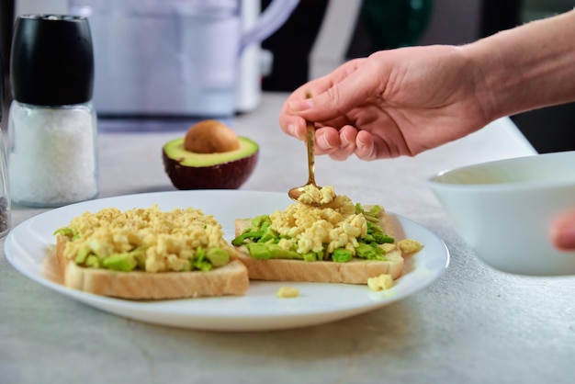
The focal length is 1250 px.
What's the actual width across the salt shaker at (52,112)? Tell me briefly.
6.0cm, roughly.
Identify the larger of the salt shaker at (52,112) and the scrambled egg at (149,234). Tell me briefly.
The salt shaker, at its longest.
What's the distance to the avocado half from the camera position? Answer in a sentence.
It's roughly 91.6cm from the lens.
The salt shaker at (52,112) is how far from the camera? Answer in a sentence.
That's 86.4cm.
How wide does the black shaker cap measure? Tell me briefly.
Best guess: 5.7cm.
